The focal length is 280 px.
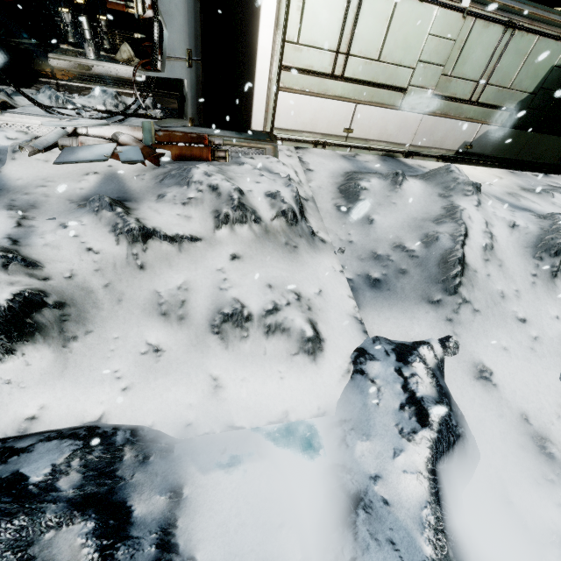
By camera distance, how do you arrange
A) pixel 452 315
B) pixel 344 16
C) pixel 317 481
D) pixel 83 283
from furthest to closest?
1. pixel 344 16
2. pixel 452 315
3. pixel 83 283
4. pixel 317 481

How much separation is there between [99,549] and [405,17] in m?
8.52

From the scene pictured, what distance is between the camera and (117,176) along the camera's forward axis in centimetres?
442

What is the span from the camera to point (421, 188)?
215 inches

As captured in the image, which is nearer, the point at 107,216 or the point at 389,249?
the point at 107,216

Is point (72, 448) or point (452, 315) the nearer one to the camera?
point (72, 448)

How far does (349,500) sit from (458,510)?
1139 millimetres

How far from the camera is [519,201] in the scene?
6.34m

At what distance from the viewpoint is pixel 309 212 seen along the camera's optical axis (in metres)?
5.07

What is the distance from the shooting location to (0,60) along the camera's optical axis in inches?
355

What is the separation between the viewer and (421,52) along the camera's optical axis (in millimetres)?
5879

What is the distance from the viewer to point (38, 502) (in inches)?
70.7

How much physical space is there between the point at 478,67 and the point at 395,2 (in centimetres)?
254

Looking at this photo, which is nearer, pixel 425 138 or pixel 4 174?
pixel 4 174

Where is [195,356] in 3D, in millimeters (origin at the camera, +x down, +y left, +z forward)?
(804, 896, 2973)

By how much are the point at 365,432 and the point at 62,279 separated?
3398 mm

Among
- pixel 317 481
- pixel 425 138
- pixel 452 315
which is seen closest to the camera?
pixel 317 481

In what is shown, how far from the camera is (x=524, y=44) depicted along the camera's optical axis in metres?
6.18

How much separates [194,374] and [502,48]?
8974 millimetres

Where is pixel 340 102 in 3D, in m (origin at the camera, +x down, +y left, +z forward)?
(-3.93, -1.33, 6.21)

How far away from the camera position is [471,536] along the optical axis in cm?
253

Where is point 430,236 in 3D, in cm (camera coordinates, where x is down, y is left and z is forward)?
(-72, -244, 456)

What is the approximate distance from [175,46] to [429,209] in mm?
5266
